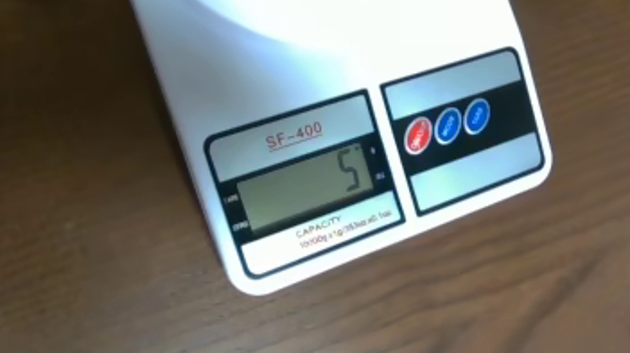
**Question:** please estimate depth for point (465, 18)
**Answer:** 25 cm

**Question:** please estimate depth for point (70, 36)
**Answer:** 22 cm

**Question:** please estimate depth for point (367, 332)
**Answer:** 24 cm

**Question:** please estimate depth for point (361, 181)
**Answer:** 23 cm

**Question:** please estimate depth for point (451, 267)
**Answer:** 25 cm

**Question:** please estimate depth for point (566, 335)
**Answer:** 27 cm

